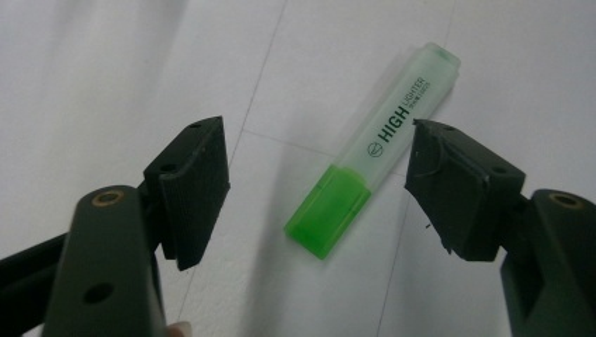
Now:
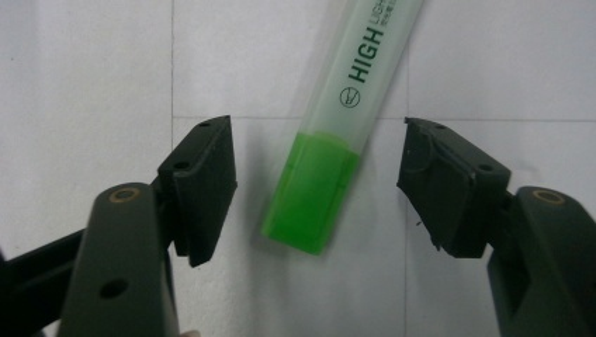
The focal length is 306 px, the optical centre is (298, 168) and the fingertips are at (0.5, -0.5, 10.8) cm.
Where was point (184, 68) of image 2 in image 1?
[262, 98]
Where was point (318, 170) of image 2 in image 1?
[339, 195]
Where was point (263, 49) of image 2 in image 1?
[321, 101]
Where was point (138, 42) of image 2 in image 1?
[234, 73]
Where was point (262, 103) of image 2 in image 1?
[309, 138]
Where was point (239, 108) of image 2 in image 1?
[292, 137]
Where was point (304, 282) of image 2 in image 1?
[305, 283]
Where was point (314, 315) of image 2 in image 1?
[306, 313]
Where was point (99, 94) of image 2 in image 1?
[194, 99]
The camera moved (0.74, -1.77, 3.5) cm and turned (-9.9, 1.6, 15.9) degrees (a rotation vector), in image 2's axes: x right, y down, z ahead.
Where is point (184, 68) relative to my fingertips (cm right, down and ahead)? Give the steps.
Same point in image 1: (262, 98)
Lens distortion: small
With the camera's turn undone = (262, 98) rotated by (9.9, -1.6, -15.9) degrees = (225, 55)
Parallax in x = 225 − 184 = 41 px
Pixels from centre = 225 − 298 = -73 px
Depth = (focal length × move right − pixels from centre × move ahead) ÷ parallax = (306 × 0.74 − (-73) × 3.5) ÷ 41 = (226.44 − (-255.5)) ÷ 41 = 481.94 ÷ 41 = 11.8 cm
Right of the camera = (x − centre x) × depth ÷ focal length = (184 − 298) × 11.8 ÷ 306 = -4.4 cm
Down from the camera = (y − centre y) × depth ÷ focal length = (68 − 168) × 11.8 ÷ 306 = -3.9 cm
Offset = (right, down, depth) − fingertips = (-4.4, -3.9, 11.8) − (0.5, -0.5, 10.8) = (-4.9, -3.4, 1.0) cm
Would closing now pinch that exact spot? no
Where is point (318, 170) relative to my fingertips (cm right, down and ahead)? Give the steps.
Same point in image 1: (339, 195)
Lens distortion: small
With the camera's turn undone = (339, 195) rotated by (9.9, -1.6, -15.9) degrees = (329, 132)
Parallax in y = 132 − 170 = -38 px
Pixels from centre = 132 − 168 = -36 px
Depth = (focal length × move down − pixels from centre × move ahead) ÷ parallax = (306 × (-1.77) − (-36) × 3.5) ÷ (-38) = (-541.62 − (-126)) ÷ (-38) = -415.62 ÷ (-38) = 10.9 cm
Right of the camera = (x − centre x) × depth ÷ focal length = (318 − 298) × 10.9 ÷ 306 = 0.7 cm
Down from the camera = (y − centre y) × depth ÷ focal length = (170 − 168) × 10.9 ÷ 306 = 0.1 cm
Offset = (right, down, depth) − fingertips = (0.7, 0.1, 10.9) − (0.5, -0.5, 10.8) = (0.2, 0.6, 0.1) cm
Would closing now pinch that exact spot? yes
